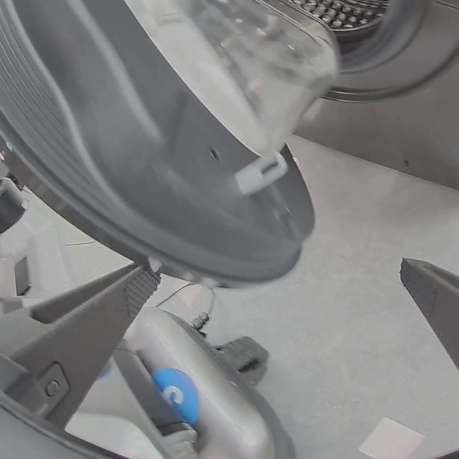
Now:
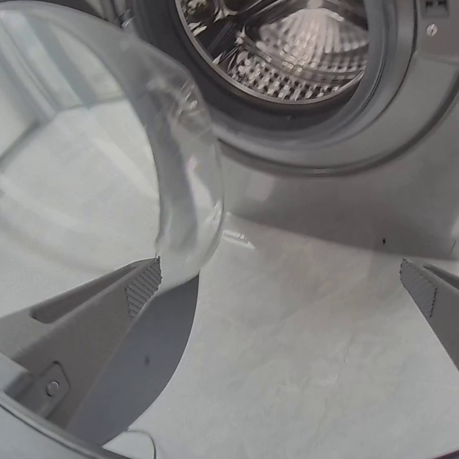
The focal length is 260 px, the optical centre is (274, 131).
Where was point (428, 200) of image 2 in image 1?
[445, 130]
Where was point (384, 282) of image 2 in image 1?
[404, 198]
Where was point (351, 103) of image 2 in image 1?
[376, 36]
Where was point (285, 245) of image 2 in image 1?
[322, 158]
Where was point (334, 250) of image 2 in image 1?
[364, 166]
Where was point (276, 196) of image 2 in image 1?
[315, 113]
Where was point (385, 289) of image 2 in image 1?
[403, 207]
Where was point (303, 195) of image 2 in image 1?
[337, 113]
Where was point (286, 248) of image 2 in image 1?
[323, 160]
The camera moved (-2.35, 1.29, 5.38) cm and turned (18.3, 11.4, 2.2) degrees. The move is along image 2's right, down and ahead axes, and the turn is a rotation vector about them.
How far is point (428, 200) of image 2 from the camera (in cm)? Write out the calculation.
Match in image 1: (445, 130)
Lens distortion: too large to triangulate
Estimated depth ~ 30.1 cm
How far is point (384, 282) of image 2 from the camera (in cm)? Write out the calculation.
Match in image 1: (404, 198)
Lens distortion: too large to triangulate
Estimated depth ~ 42.6 cm
